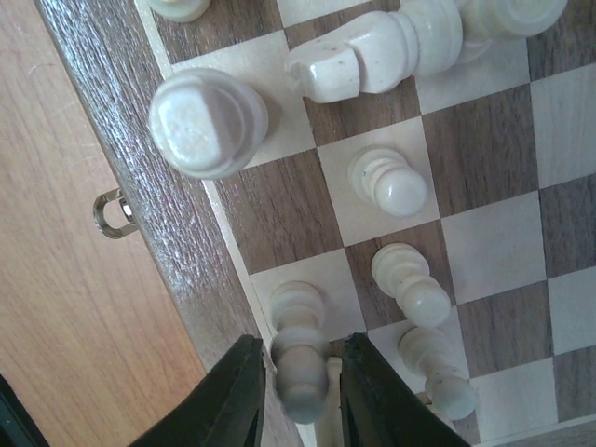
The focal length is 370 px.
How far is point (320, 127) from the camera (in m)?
0.10
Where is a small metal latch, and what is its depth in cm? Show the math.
Pixel: (115, 233)
Edge pixels: (102, 195), (123, 237)
Apparent span = sqrt((123 - 102)^2 + (237 - 195)^2) = 47 px
Physical span: about 1.4 cm
Depth = focal length * physical span / apparent span = 370 * 1.4 / 47 = 11.0 cm
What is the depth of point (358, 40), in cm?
7.5
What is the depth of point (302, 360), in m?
0.08
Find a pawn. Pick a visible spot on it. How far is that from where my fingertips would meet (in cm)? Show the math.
Where the fingertips would meet: pixel (302, 352), depth: about 9.5 cm
Pawn: pixel (400, 269), depth: about 9.9 cm
Ahead = object depth - fingertip depth = 9.9 - 9.5 = 0.4 cm
Right of the fingertips: about 2.7 cm
Down from the fingertips: about -2.1 cm
Distance = sqrt(ahead^2 + right^2 + down^2) = sqrt(0.4^2 + 2.7^2 + (-2.1)^2) = 3.4 cm
